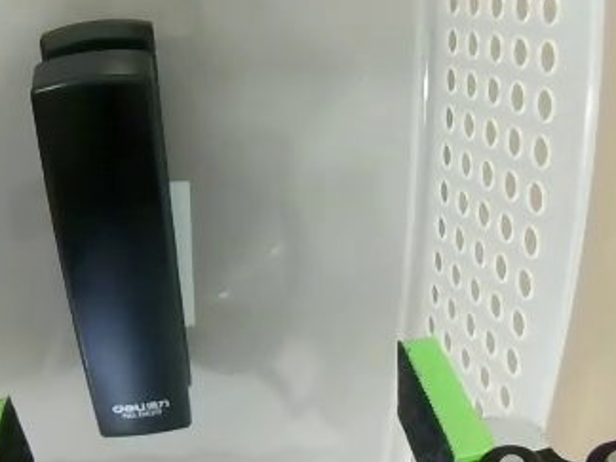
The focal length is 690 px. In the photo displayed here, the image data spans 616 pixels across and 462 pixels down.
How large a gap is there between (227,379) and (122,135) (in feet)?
0.374

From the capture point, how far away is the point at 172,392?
0.189m

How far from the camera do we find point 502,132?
0.618 feet

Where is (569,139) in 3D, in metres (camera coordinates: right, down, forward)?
(0.066, -0.022, 0.164)

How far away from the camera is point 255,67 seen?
204 millimetres

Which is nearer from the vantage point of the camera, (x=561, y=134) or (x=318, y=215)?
(x=561, y=134)

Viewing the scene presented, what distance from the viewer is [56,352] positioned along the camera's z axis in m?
0.217

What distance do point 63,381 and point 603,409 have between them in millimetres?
235

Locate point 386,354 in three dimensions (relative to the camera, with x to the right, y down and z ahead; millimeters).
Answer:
(30, 45, 250)

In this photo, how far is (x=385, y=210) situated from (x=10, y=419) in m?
0.140

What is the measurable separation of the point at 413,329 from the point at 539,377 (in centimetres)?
6.8

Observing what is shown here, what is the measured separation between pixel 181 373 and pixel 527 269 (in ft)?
0.327

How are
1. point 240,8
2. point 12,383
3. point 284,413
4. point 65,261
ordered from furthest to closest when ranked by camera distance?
point 284,413 → point 12,383 → point 240,8 → point 65,261

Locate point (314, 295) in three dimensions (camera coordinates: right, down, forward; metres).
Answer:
(0.003, 0.022, 0.234)

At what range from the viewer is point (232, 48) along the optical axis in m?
0.200

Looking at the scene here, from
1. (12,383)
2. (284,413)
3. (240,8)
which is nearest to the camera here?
(240,8)

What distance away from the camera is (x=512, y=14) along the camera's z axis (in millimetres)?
175

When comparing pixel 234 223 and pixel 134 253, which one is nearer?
pixel 134 253

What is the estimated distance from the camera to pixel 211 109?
0.205 metres

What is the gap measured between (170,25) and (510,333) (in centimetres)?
13.3

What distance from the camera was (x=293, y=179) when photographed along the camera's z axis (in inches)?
8.62

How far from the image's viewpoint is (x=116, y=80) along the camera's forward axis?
0.478ft

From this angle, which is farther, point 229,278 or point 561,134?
point 229,278
